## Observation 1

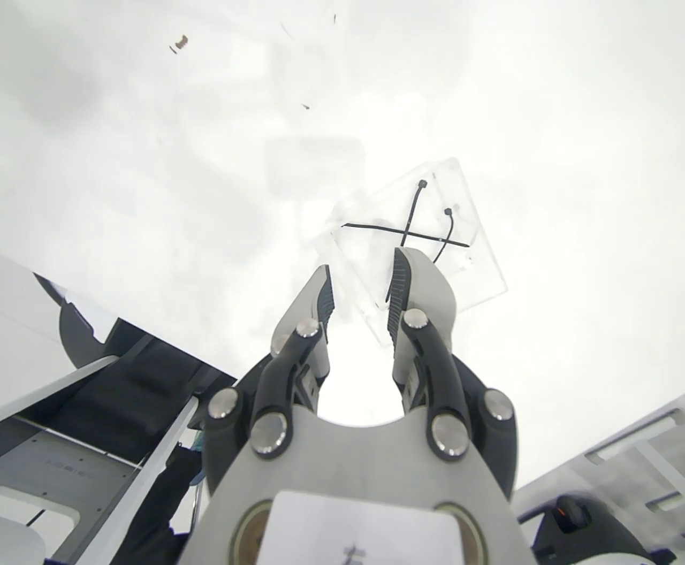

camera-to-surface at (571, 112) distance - 0.154 m
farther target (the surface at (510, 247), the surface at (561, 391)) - The surface at (561, 391)
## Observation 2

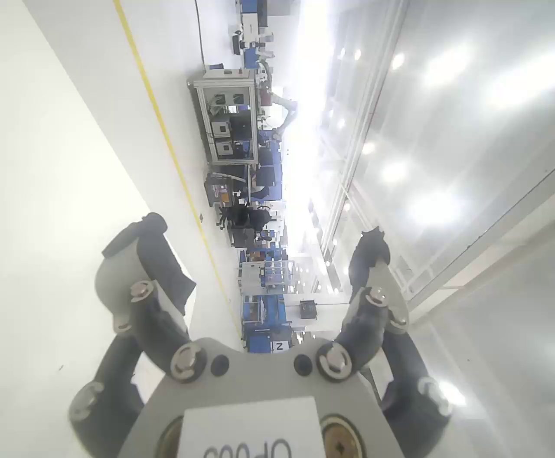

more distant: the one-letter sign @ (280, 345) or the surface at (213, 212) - The one-letter sign @ (280, 345)
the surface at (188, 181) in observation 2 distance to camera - 2.556 m
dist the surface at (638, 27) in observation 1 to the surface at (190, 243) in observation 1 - 0.324 m
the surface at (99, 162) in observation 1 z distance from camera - 0.164 m
